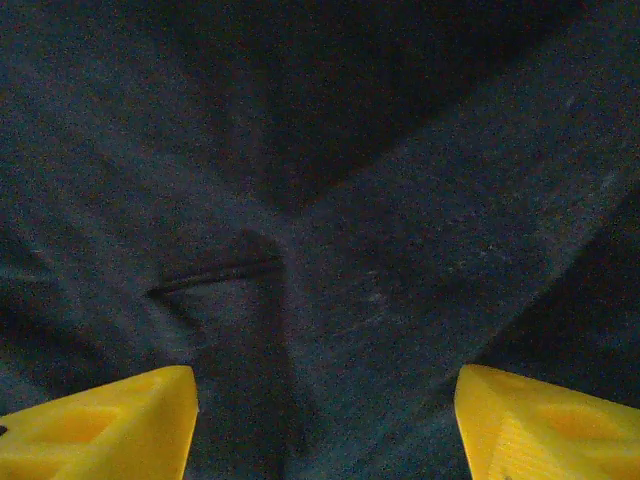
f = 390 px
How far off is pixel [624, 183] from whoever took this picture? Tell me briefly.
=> The image puts pixel [624, 183] at a depth of 8 cm.
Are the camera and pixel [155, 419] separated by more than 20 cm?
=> No.
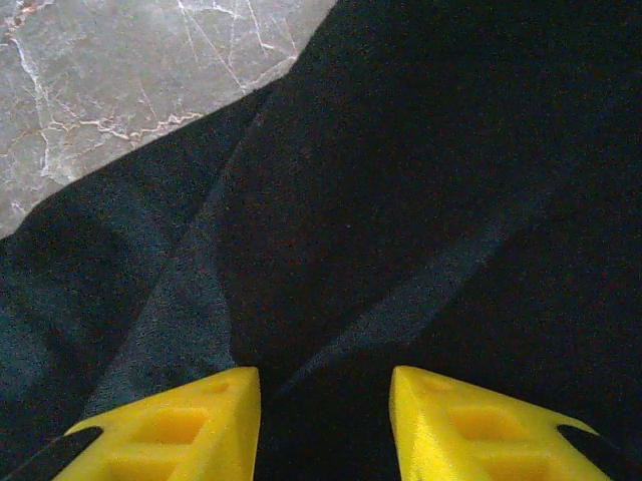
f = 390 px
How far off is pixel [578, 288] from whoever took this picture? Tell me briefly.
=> The image puts pixel [578, 288] at a depth of 8 cm.
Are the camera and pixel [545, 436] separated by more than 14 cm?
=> No.
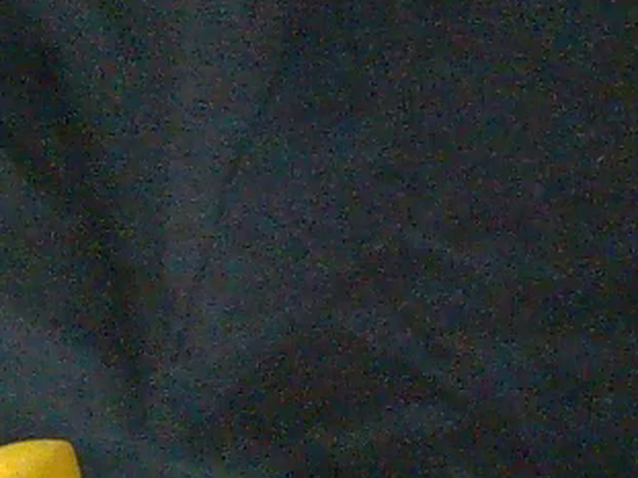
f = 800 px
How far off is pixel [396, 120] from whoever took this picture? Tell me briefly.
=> The image puts pixel [396, 120] at a depth of 17 cm.
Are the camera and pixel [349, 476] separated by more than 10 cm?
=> Yes.
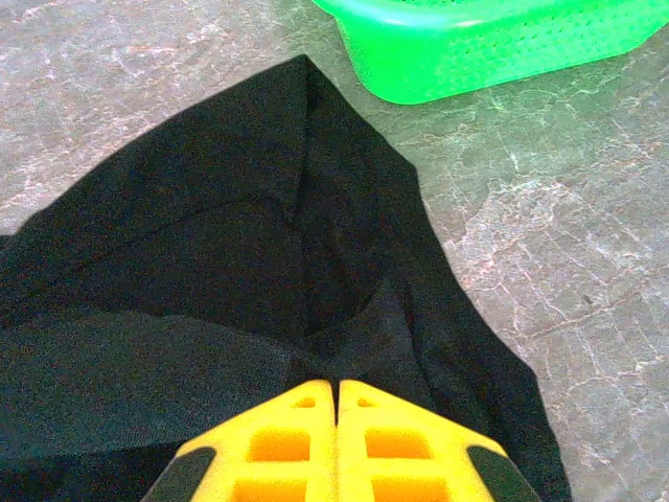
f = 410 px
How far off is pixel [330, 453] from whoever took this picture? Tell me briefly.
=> The image puts pixel [330, 453] at a depth of 6 cm.
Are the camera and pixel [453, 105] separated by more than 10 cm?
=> Yes.
